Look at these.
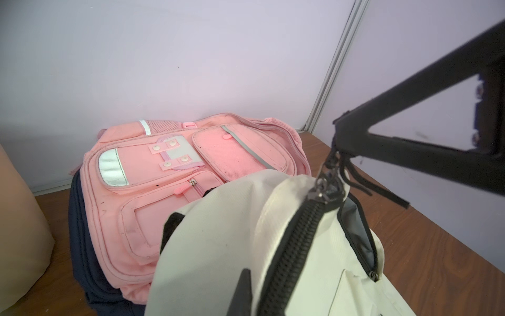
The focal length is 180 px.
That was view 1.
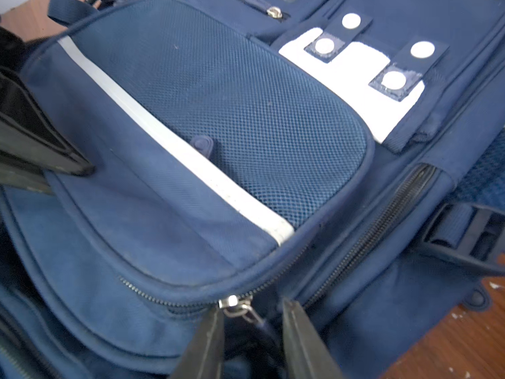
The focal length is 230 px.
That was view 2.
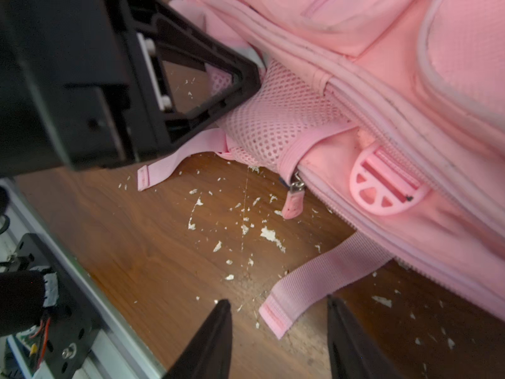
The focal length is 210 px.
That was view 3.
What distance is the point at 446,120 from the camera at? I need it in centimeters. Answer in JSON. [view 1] {"result_cm": 44.1}
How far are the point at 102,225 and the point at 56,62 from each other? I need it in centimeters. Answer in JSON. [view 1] {"result_cm": 26.5}
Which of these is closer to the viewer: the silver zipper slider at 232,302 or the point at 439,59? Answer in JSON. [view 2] {"result": "silver zipper slider at 232,302"}
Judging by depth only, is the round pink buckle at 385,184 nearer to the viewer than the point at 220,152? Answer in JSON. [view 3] {"result": true}
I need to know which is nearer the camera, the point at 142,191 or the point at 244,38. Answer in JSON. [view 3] {"result": "point at 244,38"}
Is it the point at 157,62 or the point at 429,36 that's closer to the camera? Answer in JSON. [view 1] {"result": "point at 157,62"}
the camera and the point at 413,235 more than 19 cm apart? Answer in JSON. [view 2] {"result": false}
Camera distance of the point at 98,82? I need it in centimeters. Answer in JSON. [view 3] {"result_cm": 8.8}
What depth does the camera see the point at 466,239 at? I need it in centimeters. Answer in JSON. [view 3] {"result_cm": 9.6}
